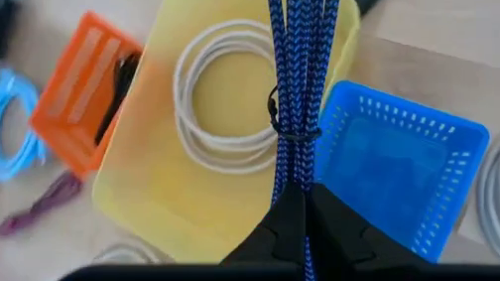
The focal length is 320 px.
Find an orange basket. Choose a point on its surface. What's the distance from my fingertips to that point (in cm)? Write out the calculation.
Where the fingertips would meet: at (307, 197), depth ≈ 10.9 cm
Orange basket: at (83, 79), depth ≈ 38.6 cm
Ahead = object depth − fingertip depth = 38.6 − 10.9 = 27.7 cm
Right of the fingertips ≈ -24.2 cm
Down from the fingertips ≈ -9.3 cm
Straight-line distance = √(ahead² + right² + down²) = √(27.7² + (-24.2)² + (-9.3)²) = 37.9 cm
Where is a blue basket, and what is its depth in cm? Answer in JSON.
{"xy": [397, 178], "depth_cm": 28.1}
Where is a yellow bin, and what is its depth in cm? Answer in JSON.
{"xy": [149, 178], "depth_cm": 36.9}
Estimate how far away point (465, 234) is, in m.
0.265
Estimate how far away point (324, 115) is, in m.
0.249
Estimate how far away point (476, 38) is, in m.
0.273
